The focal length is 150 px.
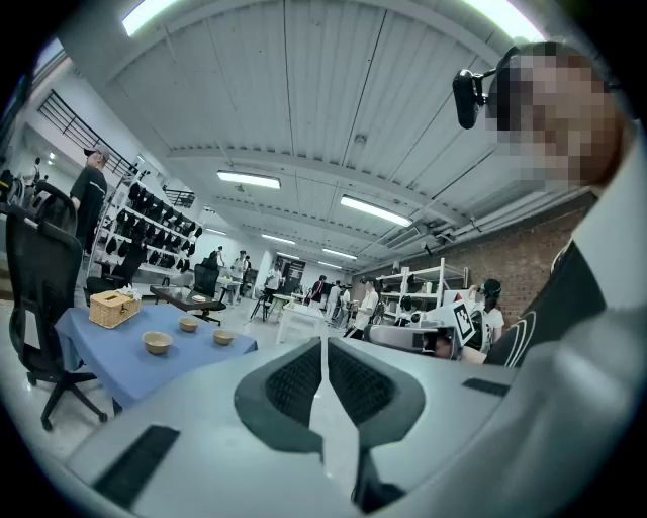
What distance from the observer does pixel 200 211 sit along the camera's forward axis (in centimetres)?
344.5

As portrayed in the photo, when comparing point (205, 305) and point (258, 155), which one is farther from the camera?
point (258, 155)

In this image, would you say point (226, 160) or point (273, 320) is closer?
point (226, 160)

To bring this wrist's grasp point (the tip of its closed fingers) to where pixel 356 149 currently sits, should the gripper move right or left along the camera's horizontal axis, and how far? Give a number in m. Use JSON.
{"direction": "right", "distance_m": 0.448}

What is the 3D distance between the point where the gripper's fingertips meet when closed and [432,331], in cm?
17.0

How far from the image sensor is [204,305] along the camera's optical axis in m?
1.459

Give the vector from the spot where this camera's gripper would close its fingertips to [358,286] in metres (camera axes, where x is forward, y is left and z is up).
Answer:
(4.415, -1.132, -0.672)

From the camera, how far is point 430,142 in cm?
122.2

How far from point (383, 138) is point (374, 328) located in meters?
2.062

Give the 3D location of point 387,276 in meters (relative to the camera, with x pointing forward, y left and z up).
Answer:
(3.509, -1.618, -0.332)

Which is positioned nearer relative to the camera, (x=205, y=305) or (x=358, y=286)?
(x=205, y=305)

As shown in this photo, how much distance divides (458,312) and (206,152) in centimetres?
340.7

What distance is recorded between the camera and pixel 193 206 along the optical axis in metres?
3.176

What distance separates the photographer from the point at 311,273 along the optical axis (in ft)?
15.512

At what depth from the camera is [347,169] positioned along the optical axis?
2.001 meters

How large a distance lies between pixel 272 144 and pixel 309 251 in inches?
128.35

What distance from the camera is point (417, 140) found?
1270mm

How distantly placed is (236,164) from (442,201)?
141.45 inches

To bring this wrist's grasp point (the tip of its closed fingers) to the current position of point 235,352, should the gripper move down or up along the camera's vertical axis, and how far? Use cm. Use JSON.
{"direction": "down", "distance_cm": 37.8}

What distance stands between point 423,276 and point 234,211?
534.0 centimetres

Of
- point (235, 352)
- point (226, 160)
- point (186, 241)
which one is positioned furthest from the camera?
point (186, 241)

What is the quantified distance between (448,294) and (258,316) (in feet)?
13.982

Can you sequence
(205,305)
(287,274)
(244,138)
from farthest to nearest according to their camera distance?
(287,274), (244,138), (205,305)

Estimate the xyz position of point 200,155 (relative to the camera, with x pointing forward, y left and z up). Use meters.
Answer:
(1.898, 2.072, 1.863)

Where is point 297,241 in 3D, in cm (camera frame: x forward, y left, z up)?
(466.3, 71.5, 67.3)

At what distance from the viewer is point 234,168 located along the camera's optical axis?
2.254 metres

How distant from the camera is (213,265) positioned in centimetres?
251.4
